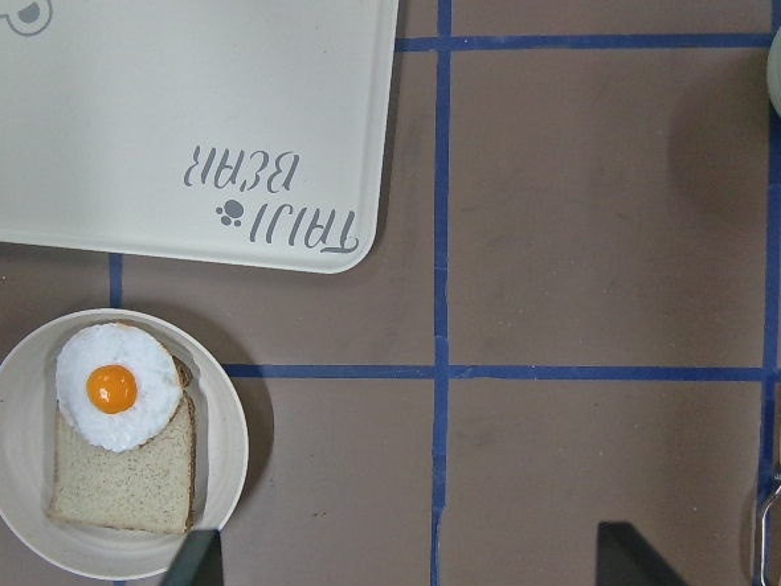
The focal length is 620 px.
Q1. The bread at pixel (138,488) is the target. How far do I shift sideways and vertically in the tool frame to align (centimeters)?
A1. Left 17.7 cm, down 10.1 cm.

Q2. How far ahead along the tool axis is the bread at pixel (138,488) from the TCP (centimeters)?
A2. 28.5 cm.

